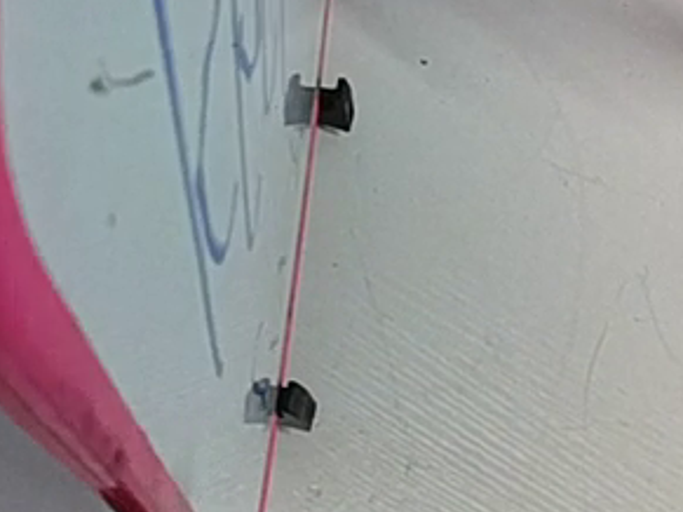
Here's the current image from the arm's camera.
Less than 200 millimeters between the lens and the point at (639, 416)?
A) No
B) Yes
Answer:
A)
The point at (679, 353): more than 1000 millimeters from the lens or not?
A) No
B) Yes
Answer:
A)
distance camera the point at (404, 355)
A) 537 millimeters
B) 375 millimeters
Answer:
B)
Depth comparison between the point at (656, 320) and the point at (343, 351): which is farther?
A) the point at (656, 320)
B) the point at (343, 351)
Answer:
A)
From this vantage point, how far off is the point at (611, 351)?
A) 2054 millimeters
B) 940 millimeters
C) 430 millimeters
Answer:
C)
